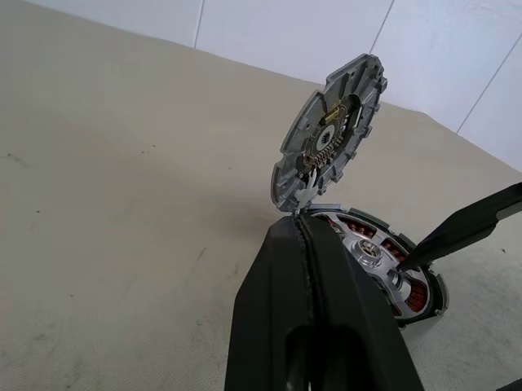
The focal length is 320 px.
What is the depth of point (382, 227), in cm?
20.7
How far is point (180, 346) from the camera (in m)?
0.133
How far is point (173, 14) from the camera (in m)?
0.603
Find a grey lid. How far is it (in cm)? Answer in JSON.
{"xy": [327, 132], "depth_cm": 16.4}
